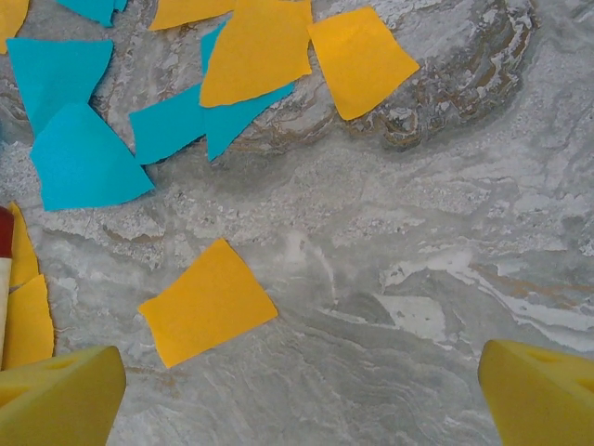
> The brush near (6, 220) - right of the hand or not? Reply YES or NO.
NO
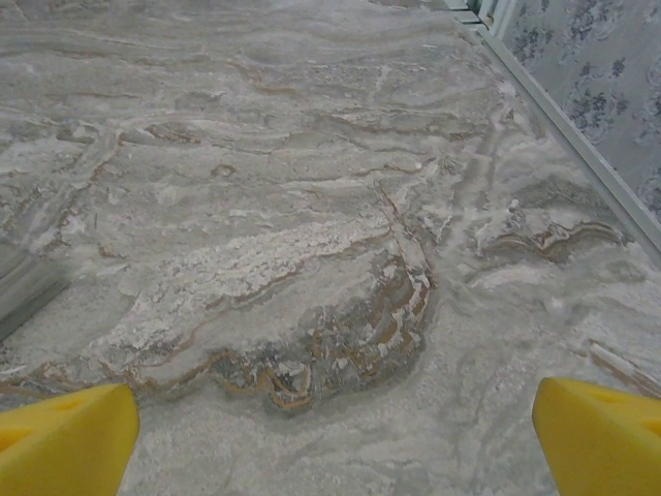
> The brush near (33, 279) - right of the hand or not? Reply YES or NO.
NO
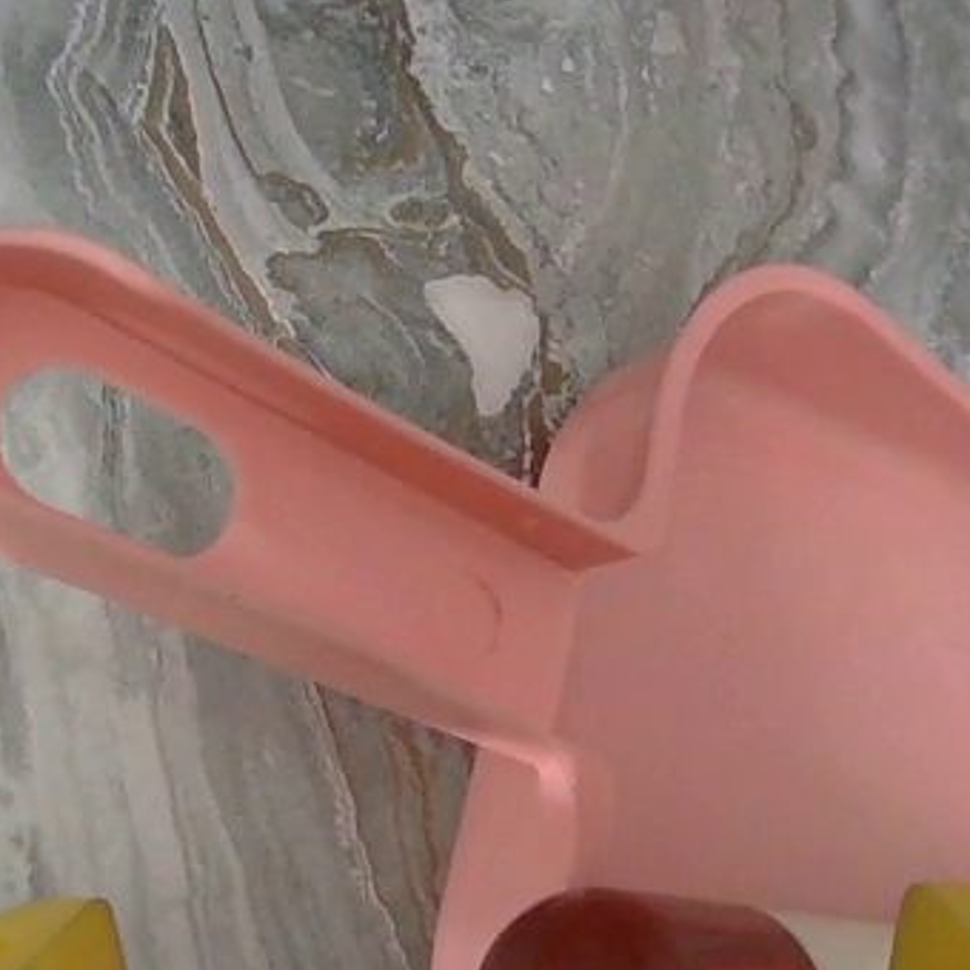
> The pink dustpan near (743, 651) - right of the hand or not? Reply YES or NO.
YES
